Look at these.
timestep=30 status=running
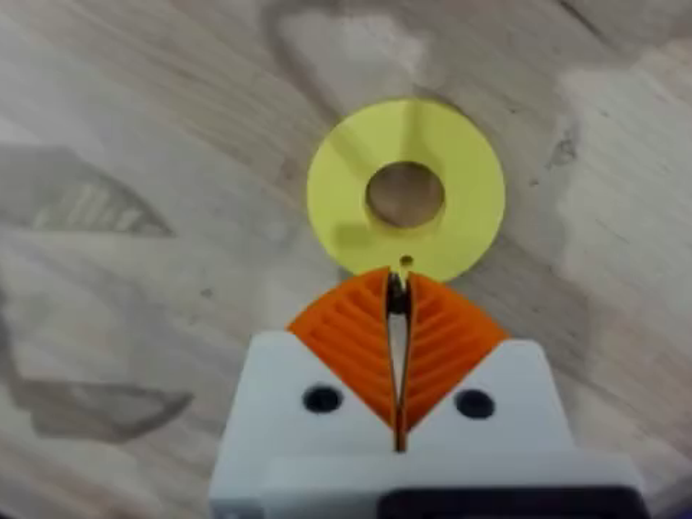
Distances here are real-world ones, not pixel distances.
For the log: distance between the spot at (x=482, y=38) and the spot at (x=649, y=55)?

About 6.9cm

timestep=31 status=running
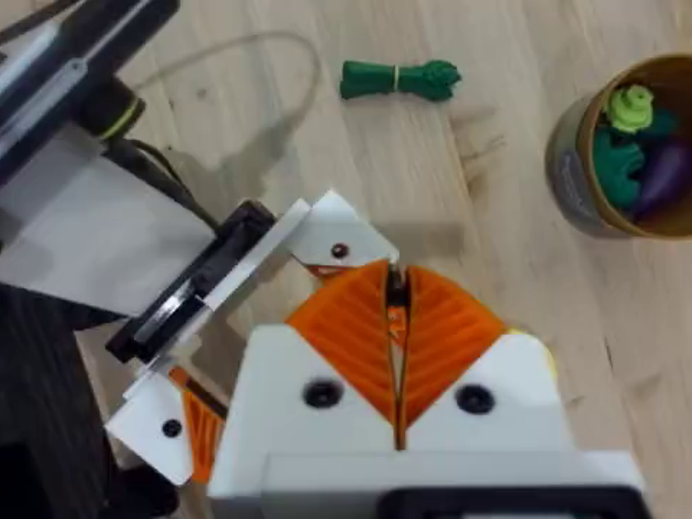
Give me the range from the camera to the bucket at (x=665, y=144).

About 43.1cm

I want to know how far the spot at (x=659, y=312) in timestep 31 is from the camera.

About 47.8cm

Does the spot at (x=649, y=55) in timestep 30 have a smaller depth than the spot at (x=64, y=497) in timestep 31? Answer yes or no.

Yes

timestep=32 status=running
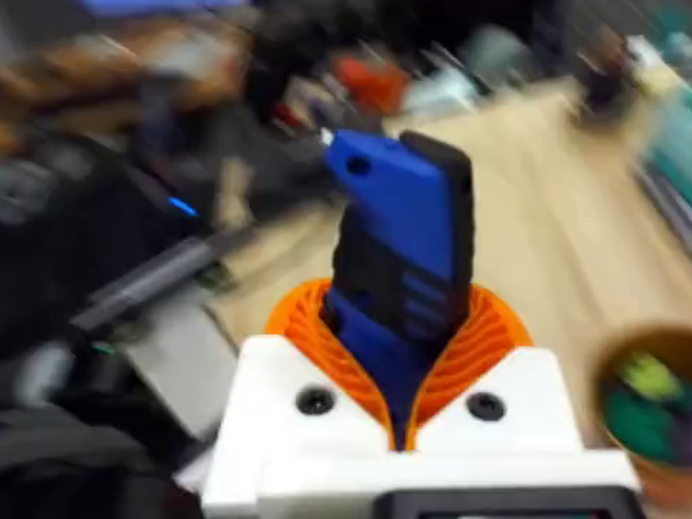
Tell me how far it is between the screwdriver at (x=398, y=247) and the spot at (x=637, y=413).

About 41.8cm

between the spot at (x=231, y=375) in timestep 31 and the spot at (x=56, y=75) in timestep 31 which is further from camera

The spot at (x=231, y=375) in timestep 31

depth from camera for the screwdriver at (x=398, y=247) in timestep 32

About 15.2cm

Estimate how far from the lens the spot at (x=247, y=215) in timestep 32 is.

About 83.7cm

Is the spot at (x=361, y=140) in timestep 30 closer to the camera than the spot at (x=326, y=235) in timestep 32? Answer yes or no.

Yes

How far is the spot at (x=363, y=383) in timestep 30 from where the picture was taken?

About 15.5cm

